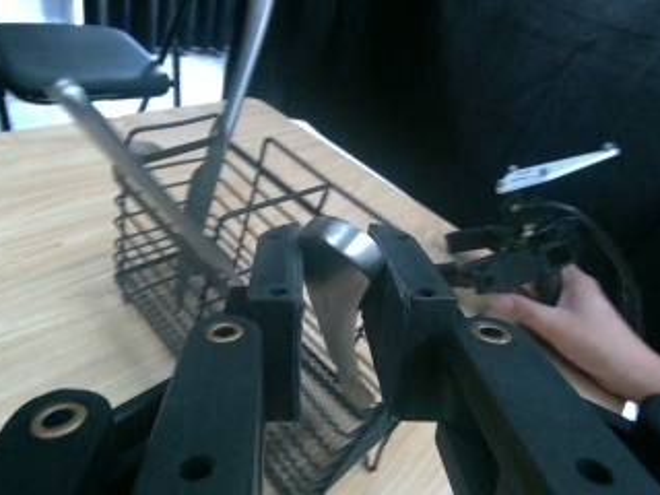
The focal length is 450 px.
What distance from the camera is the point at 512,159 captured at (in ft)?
4.180

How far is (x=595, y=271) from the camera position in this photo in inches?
47.83

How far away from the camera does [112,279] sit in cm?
34.2

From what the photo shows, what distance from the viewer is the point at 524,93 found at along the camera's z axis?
1206 millimetres

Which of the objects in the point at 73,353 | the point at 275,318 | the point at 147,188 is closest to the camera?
the point at 275,318

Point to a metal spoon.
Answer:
[339, 310]

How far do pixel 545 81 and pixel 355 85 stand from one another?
0.595 metres

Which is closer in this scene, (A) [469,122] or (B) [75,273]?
(B) [75,273]

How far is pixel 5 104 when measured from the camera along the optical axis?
0.890 metres

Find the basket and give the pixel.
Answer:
(137, 256)

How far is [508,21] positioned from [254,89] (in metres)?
0.787

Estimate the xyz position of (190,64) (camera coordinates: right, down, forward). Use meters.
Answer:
(-0.735, -0.959, 2.292)

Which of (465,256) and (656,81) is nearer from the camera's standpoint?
(465,256)

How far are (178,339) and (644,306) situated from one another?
4.080ft

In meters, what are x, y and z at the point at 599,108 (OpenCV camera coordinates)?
(0.633, -0.330, 1.113)

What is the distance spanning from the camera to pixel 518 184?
0.393 meters

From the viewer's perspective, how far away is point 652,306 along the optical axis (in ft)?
3.843

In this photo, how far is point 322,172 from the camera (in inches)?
22.52

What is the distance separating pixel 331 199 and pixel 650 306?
1.038 m
